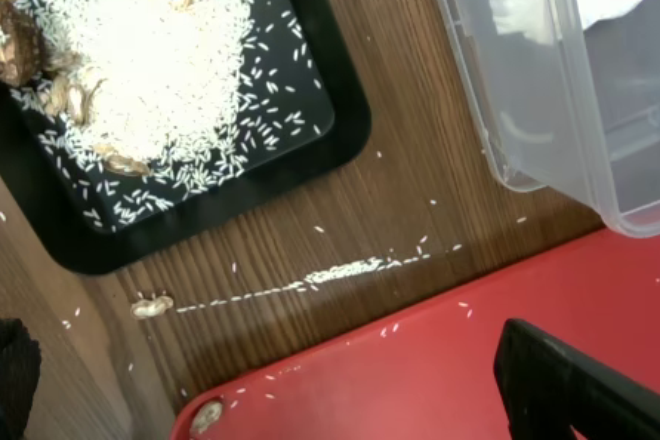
* **the black tray @ column 91, row 248 L/R of the jaws:** Left
* **the black tray @ column 91, row 248 approach depth from the gripper tips:** 16.5 centimetres
